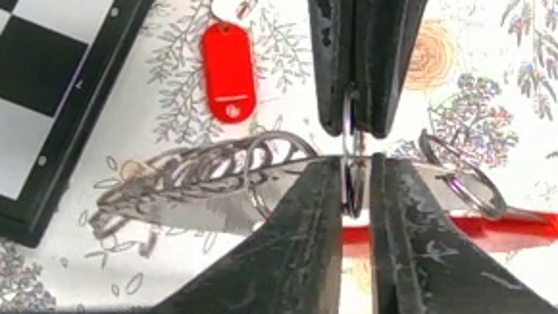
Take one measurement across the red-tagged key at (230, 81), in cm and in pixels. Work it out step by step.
Physical size ≈ 4.8 cm
Endpoints: (224, 21), (235, 122)
Size in the image = √((235 - 224)² + (122 - 21)²) = 102 px
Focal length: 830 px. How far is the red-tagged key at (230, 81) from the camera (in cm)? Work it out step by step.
Depth = focal length · physical size / size in the image = 830 · 4.8 / 102 = 39.1 cm
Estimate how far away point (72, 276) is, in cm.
34.4
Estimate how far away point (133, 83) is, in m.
0.375
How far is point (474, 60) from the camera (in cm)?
41.6
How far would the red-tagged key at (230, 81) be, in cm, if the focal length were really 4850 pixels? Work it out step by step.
Depth = focal length · physical size / size in the image = 4850 · 4.8 / 102 = 228.2 cm
